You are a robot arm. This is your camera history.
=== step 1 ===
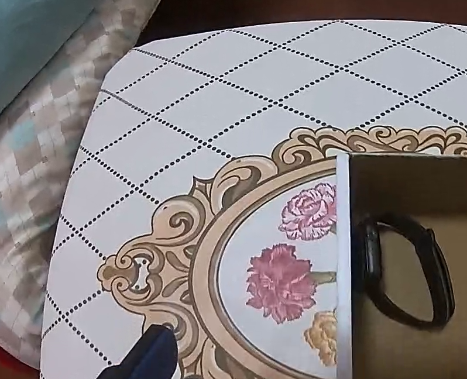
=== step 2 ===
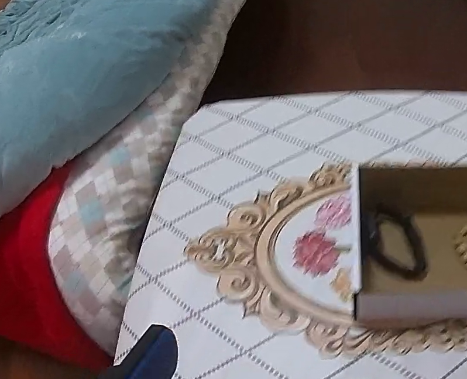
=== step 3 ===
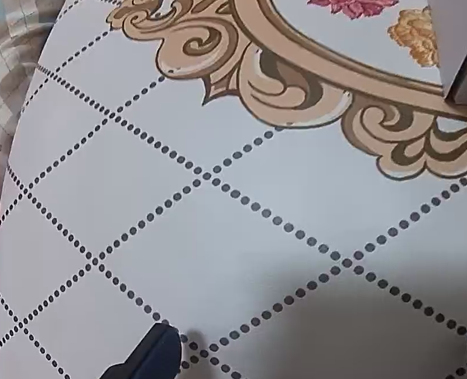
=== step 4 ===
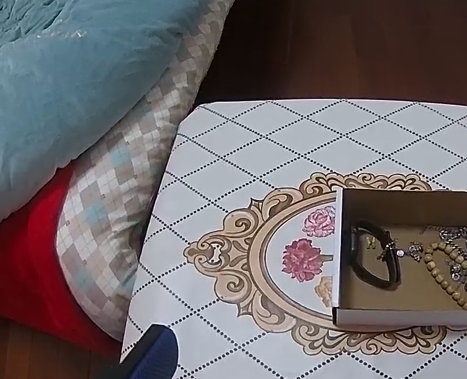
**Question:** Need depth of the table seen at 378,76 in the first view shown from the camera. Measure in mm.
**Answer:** about 264 millimeters

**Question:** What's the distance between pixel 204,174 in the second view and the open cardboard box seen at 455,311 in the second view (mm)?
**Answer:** about 312 millimeters

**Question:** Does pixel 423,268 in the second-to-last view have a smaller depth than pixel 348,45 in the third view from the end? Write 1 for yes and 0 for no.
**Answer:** 1

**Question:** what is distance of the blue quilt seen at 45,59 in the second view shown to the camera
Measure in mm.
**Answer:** about 436 millimeters

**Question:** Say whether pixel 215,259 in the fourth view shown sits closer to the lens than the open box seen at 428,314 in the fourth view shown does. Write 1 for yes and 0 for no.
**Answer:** 0

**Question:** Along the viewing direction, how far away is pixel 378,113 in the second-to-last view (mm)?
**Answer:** about 127 millimeters

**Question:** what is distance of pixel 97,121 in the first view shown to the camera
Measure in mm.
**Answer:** about 320 millimeters

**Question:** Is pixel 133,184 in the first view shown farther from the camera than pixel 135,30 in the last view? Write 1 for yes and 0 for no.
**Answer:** 0

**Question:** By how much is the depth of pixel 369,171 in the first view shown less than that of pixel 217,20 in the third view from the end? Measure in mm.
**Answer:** 582 millimeters

